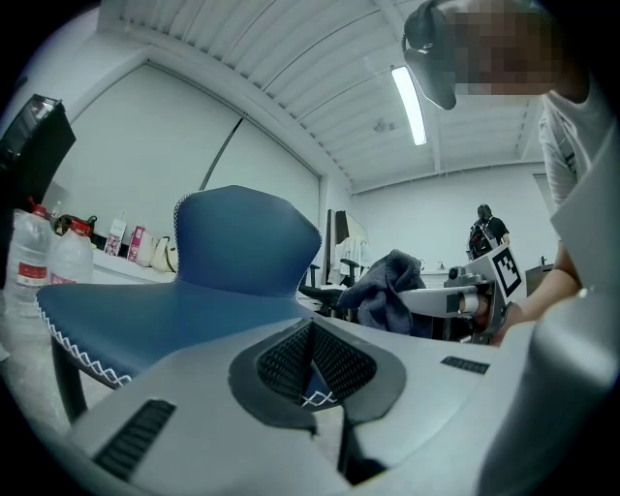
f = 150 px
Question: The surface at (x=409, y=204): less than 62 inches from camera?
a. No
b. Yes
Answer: a.

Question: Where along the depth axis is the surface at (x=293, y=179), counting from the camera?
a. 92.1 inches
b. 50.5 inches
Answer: a.

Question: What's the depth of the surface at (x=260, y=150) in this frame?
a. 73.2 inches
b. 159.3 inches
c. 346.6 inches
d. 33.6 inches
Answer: a.

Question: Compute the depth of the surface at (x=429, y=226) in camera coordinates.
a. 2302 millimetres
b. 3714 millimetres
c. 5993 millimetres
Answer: a.

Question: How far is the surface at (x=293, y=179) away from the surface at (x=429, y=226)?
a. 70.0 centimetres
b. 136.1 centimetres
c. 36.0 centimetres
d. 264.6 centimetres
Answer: d.

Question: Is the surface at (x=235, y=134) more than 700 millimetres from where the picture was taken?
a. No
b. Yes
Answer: b.

